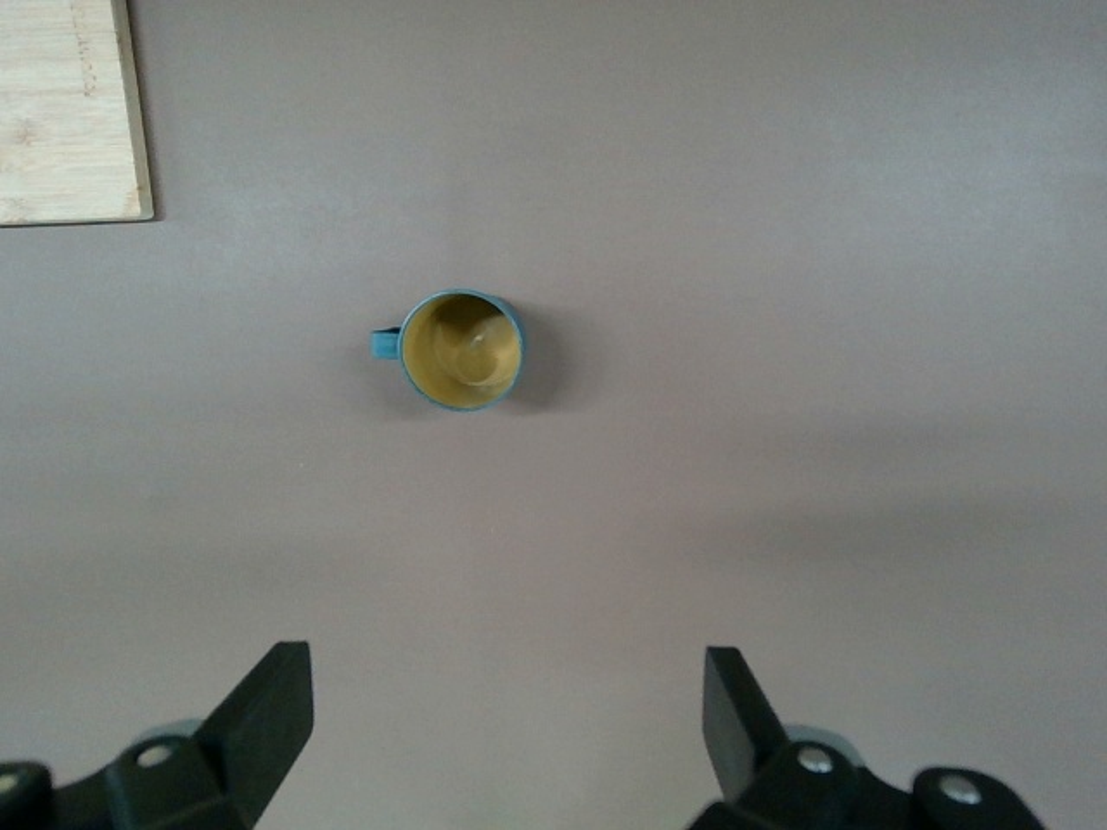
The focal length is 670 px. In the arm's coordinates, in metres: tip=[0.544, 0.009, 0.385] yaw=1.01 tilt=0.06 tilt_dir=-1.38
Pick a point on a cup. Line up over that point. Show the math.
Cup: pixel (459, 346)
Spot straight below the gripper: (560, 416)
Gap right in the image ≈ -0.081 m
Gap up in the image ≈ 0.058 m
Image right, in the arm's axes = (cos(yaw), sin(yaw)) = (cos(1.01), sin(1.01)) = (0.532, 0.847)
Image up, in the arm's axes = (-sin(yaw), cos(yaw)) = (-0.847, 0.532)
Move = gap right * image right + gap up * image up = -0.081 * (0.532, 0.847) + 0.058 * (-0.847, 0.532) = (-0.092, -0.038) m
New position = tip + move = (0.544, 0.009) + (-0.092, -0.038) = (0.452, -0.029) m
Distance to move = sqrt((-0.092)^2 + (-0.038)^2) = 0.100 m
Lined up before the move (within 0.02 m)? 0.100 >= 0.02, so no
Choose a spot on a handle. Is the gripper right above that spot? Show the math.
Handle: pixel (386, 341)
Spot straight below the gripper: (560, 416)
Gap right in the image ≈ -0.117 m
Gap up in the image ≈ 0.066 m
Image right, in the arm's axes = (cos(yaw), sin(yaw)) = (cos(1.01), sin(1.01)) = (0.532, 0.847)
Image up, in the arm's axes = (-sin(yaw), cos(yaw)) = (-0.847, 0.532)
Move = gap right * image right + gap up * image up = -0.117 * (0.532, 0.847) + 0.066 * (-0.847, 0.532) = (-0.118, -0.064) m
New position = tip + move = (0.544, 0.009) + (-0.118, -0.064) = (0.426, -0.055) m
Distance to move = sqrt((-0.118)^2 + (-0.064)^2) = 0.134 m
Lined up (within 0.02 m)? 0.134 >= 0.02, so no
